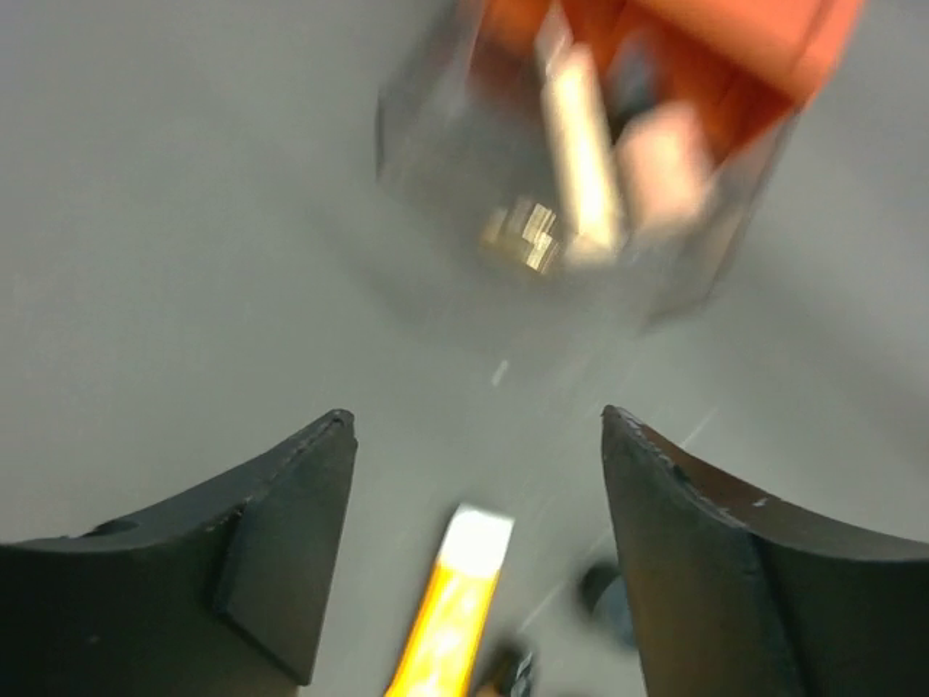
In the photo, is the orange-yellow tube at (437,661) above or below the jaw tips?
In the photo, the orange-yellow tube at (437,661) is below the jaw tips.
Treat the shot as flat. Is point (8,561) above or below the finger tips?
In the shot, point (8,561) is below the finger tips.
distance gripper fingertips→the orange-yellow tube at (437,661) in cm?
The orange-yellow tube at (437,661) sits 22.1 cm from the gripper's fingertips.
